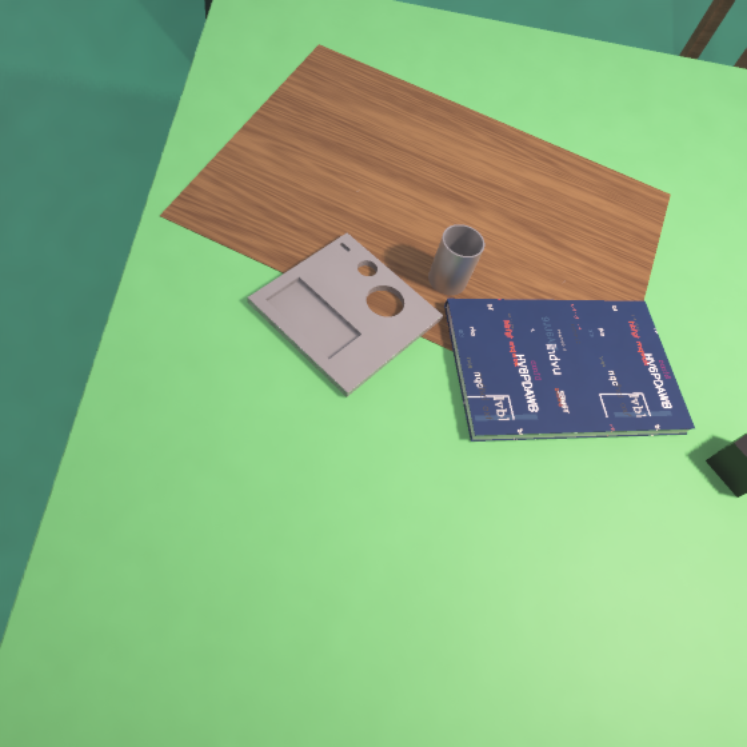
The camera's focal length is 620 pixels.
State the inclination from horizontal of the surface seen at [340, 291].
0 deg
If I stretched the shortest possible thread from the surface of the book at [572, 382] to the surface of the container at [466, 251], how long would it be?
1.4 centimeters
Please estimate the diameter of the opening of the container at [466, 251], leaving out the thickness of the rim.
4.3 centimeters
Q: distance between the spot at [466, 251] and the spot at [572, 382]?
18.7 centimeters
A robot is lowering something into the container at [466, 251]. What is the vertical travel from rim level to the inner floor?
6.4 centimeters
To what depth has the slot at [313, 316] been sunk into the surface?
0.6 centimeters
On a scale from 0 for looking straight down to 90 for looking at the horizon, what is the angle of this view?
32 deg
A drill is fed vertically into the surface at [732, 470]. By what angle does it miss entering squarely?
90 deg
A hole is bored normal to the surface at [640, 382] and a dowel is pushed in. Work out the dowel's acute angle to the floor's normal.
0 deg
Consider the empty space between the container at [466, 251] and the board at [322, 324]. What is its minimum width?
2.6 centimeters
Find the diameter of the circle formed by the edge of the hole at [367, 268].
2.3 centimeters
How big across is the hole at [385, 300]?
4.3 centimeters
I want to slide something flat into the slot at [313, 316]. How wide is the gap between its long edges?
4.8 centimeters
